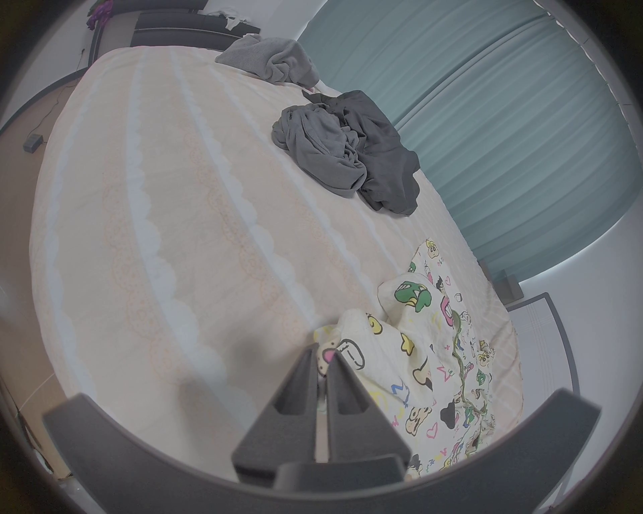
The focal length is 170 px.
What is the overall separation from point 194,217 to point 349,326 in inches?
5.11

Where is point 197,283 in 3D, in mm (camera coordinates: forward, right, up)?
(94, -77, -16)

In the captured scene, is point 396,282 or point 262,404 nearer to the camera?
point 262,404

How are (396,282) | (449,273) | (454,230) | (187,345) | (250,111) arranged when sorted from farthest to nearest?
(454,230) → (449,273) → (250,111) → (396,282) → (187,345)

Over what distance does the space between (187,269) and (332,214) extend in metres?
0.157

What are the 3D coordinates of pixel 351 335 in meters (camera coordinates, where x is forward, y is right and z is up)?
(0.094, 0.017, -0.045)

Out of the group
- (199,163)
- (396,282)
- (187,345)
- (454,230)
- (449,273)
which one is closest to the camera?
(187,345)

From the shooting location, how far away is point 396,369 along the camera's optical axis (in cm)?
9.9

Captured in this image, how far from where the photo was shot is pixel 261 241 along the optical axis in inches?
5.25

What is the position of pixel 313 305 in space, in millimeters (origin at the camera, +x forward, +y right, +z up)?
(136, -6, -38)

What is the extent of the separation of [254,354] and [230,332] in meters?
0.020

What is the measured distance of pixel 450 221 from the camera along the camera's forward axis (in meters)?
0.832

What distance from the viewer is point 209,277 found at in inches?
3.92

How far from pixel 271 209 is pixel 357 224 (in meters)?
0.116

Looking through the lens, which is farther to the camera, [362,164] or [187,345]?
[362,164]

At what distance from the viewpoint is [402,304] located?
0.151 m

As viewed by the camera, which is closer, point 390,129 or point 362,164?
point 362,164

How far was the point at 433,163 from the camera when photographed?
3.779 ft

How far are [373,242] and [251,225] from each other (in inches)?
6.14

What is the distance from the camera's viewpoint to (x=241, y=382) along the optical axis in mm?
83

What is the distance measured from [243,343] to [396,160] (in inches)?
12.79

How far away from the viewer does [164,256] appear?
0.284ft

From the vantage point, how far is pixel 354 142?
24.4 cm
